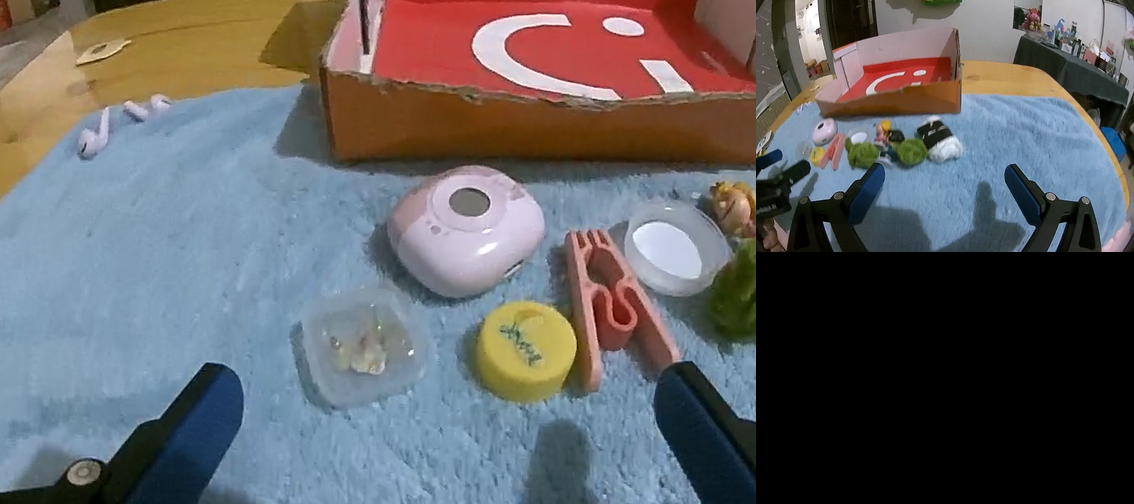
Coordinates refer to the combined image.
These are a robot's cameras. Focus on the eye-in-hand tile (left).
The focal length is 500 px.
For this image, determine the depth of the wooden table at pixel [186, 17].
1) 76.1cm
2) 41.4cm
2

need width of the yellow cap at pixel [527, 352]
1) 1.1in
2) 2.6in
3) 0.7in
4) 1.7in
1

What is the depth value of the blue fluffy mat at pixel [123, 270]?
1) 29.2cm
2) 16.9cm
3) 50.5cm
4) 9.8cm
2

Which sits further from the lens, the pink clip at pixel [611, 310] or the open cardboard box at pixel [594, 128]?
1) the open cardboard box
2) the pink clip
1

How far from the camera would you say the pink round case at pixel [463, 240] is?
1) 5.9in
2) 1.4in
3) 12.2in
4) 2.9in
1

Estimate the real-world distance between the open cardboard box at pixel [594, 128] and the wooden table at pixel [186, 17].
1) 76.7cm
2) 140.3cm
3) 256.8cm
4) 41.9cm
4

